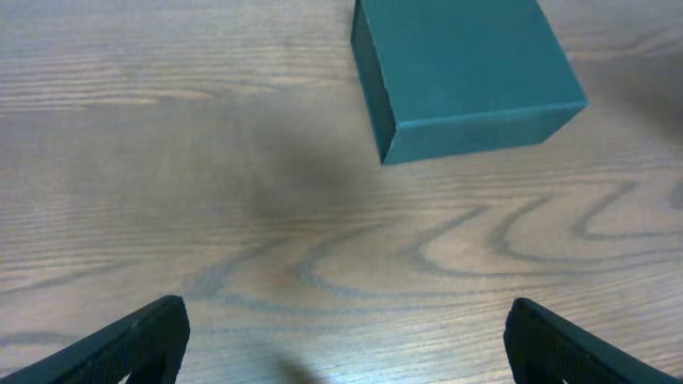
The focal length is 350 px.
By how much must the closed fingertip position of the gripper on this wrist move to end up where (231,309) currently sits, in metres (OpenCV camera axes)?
(-0.104, 0.075, 0.225)

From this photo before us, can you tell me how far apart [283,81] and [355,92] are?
0.291ft

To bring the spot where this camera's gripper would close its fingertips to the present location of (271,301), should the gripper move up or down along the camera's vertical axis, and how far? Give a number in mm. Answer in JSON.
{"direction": "down", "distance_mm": 69}

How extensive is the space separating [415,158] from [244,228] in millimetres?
197

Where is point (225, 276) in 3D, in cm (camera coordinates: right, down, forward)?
(-11.3, 8.0, 33.0)

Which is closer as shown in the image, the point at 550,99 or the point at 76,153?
the point at 550,99

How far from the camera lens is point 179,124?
1.267 ft

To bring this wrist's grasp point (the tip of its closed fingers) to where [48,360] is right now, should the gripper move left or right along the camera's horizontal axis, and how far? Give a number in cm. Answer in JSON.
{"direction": "left", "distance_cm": 5.2}

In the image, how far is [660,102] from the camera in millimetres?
457

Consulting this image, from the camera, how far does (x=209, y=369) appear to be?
301mm

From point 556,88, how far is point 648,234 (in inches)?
7.99

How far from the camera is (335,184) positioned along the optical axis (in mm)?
375

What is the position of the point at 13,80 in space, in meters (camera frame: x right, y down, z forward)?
(-0.375, -0.127, 0.390)

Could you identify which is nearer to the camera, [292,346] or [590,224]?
[292,346]

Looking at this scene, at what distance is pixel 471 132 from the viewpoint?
0.350 metres

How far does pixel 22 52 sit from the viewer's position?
40.4 centimetres

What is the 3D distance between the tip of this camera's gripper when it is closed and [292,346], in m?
0.246

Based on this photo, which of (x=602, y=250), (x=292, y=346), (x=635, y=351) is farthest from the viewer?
(x=602, y=250)

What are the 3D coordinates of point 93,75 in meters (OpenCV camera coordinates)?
(-0.293, -0.137, 0.401)

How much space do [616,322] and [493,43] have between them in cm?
31.0

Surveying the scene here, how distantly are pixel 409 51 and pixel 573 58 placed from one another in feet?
0.941

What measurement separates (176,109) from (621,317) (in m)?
0.523

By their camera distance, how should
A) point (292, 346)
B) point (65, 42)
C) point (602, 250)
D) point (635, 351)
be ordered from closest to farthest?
point (292, 346) → point (635, 351) → point (602, 250) → point (65, 42)

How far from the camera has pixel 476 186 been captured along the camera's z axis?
1.275ft

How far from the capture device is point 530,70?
1.145 feet

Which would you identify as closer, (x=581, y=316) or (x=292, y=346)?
(x=292, y=346)

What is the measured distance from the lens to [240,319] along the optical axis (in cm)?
31.8
